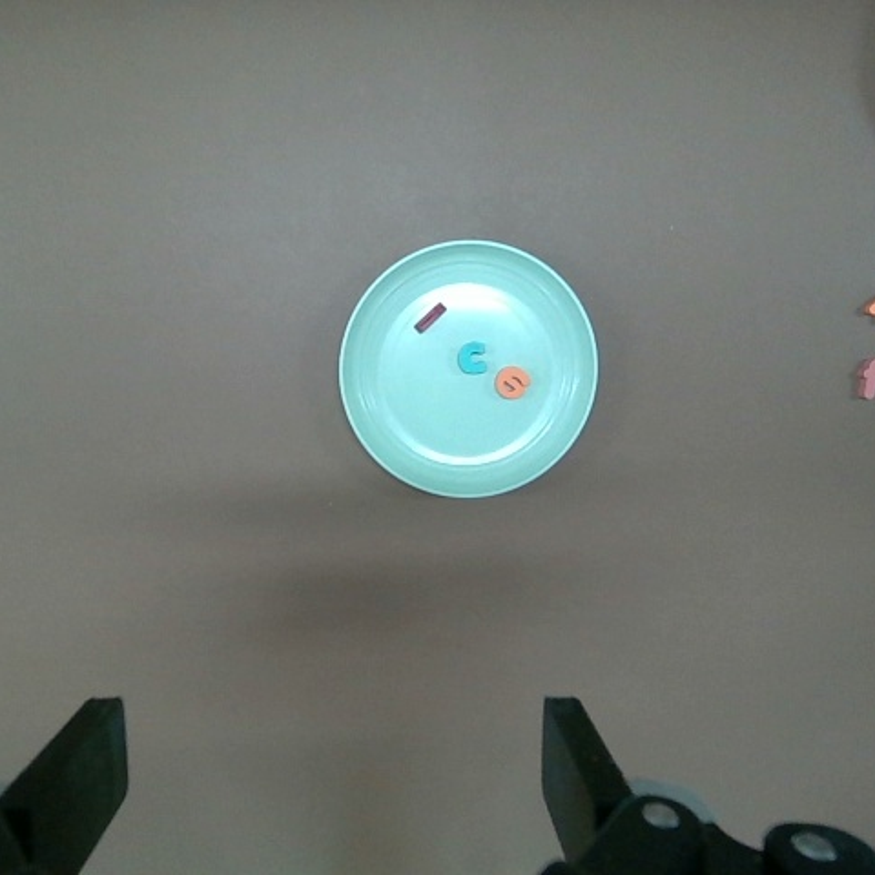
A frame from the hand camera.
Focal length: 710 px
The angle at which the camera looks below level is 81 degrees.
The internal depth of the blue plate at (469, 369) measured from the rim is 2 cm.
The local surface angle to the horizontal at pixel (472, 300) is 3 degrees.
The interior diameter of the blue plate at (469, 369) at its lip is 18 cm.
